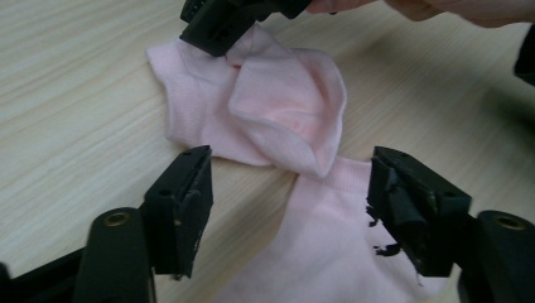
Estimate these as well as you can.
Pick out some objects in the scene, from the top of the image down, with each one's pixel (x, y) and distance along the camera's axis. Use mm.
1. pink sock: [261, 102], 156 mm
2. pink sock: [322, 250], 142 mm

